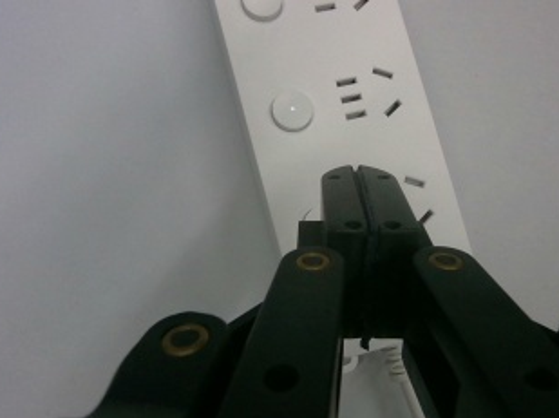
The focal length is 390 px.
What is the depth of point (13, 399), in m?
0.145
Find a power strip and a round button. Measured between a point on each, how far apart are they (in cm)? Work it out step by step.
Power strip: at (337, 113), depth ≈ 14.2 cm
Round button: at (292, 105), depth ≈ 13.9 cm
Gap across the image ≈ 1.6 cm
Depth gap = 14.2 − 13.9 = 0.3 cm
Distance = √(gap across the image² + depth gap²) = √(1.6² + 0.3²) = 1.6 cm
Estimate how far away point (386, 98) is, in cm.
14.6
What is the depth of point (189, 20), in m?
0.169
